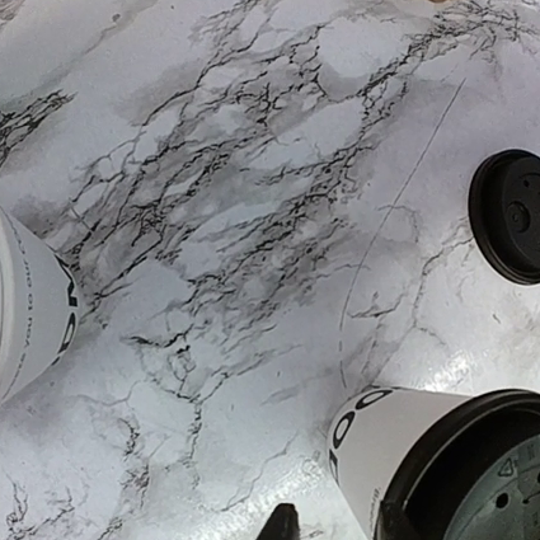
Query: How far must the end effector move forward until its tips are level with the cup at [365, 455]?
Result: Roughly 52 millimeters
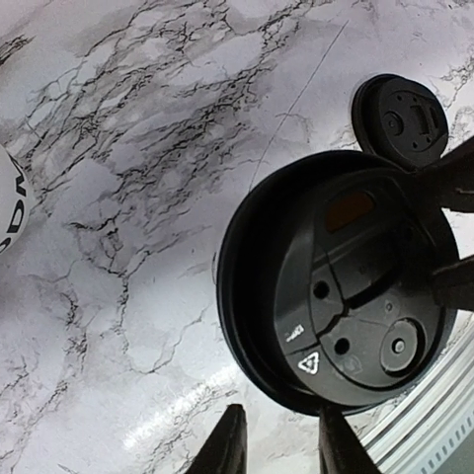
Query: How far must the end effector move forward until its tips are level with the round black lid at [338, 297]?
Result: Roughly 12 millimeters
